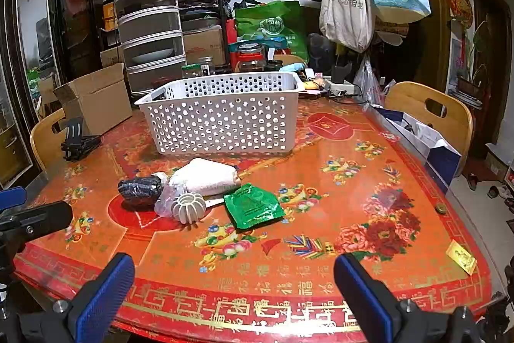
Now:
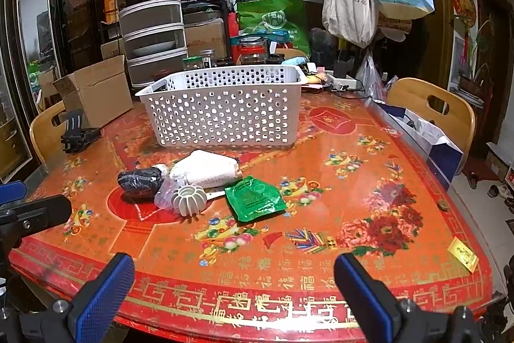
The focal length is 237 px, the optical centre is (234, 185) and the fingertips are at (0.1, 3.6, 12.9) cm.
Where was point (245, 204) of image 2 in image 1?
[243, 212]
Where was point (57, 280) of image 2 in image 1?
[58, 286]
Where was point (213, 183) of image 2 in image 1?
[212, 190]
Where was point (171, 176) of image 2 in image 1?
[170, 184]
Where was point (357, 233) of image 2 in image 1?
[355, 238]
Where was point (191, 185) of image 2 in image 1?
[191, 193]
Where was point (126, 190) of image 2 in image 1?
[127, 198]
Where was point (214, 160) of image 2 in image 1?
[213, 168]
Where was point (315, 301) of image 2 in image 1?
[313, 306]
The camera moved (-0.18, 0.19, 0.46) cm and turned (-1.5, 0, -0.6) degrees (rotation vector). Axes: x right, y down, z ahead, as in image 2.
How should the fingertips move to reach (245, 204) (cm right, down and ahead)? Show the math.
In image 1: (243, 212)
Lens distortion: small
Corrected for the turn = (243, 212) rotated by (1.5, 0, 0.6) degrees = (243, 206)
Parallax in x = 243 - 245 = -2 px, too small to triangulate
Depth by eye ≈ 29.7 cm
Right of the camera = (x - centre x) · depth / focal length = (245 - 234) · 29.7 / 237 = 1.4 cm
Down from the camera = (y - centre y) · depth / focal length = (204 - 185) · 29.7 / 237 = 2.4 cm
Offset = (right, down, depth) - fingertips = (1.4, 2.4, 29.7) - (0.1, 3.6, 12.9) = (1.3, -1.2, 16.8) cm
Between the fingers? no
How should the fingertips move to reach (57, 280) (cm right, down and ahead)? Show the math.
In image 1: (58, 286)
Lens distortion: too large to triangulate
Depth by eye ≈ 22.3 cm
Right of the camera ≈ -22.8 cm
Down from the camera ≈ 12.3 cm
Offset = (right, down, depth) - fingertips = (-22.8, 12.3, 22.3) - (0.1, 3.6, 12.9) = (-22.9, 8.7, 9.4) cm
Between the fingers? no
